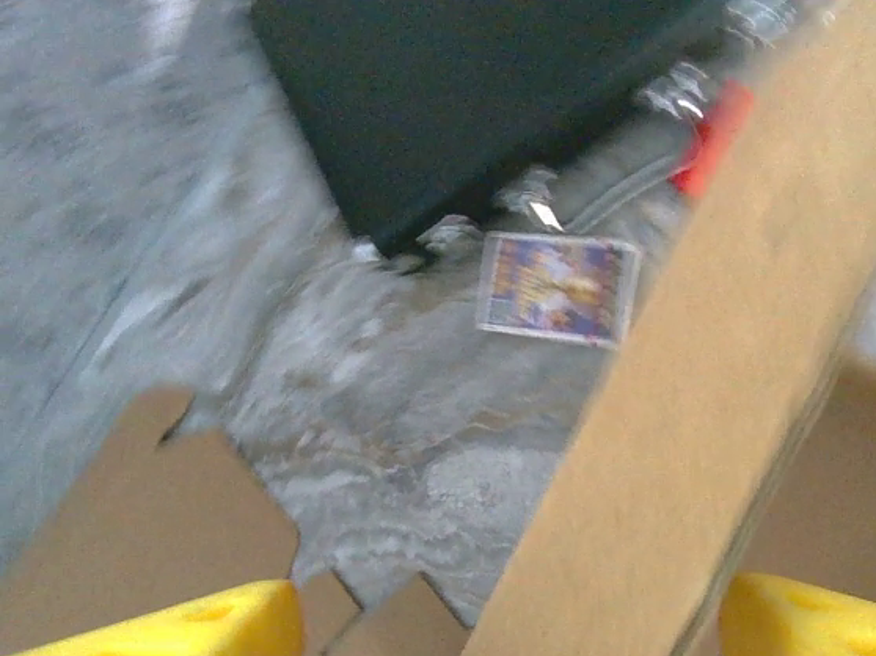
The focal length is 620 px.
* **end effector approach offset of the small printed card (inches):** 10.9
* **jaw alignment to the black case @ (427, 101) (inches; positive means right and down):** [-1.7, -2.6]
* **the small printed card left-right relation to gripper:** right
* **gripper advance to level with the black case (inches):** 11.8
